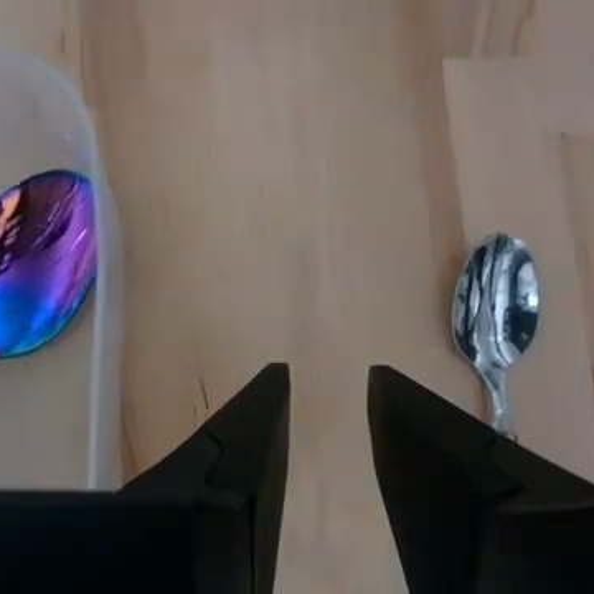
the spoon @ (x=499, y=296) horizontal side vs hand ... right
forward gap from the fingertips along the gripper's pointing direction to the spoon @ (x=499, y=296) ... 8.6 cm
